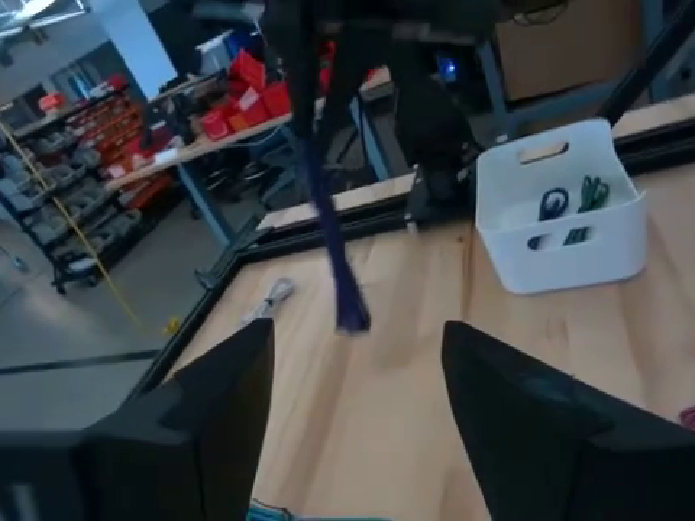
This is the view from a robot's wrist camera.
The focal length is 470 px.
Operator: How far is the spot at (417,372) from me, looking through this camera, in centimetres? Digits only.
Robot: 43.8
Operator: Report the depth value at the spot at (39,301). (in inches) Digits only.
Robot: 166.0
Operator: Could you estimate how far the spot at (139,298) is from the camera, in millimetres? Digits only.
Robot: 3331
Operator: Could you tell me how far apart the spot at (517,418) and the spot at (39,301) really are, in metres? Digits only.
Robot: 5.074
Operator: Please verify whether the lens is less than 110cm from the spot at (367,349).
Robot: yes
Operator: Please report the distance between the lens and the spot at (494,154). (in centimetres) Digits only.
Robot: 57.7
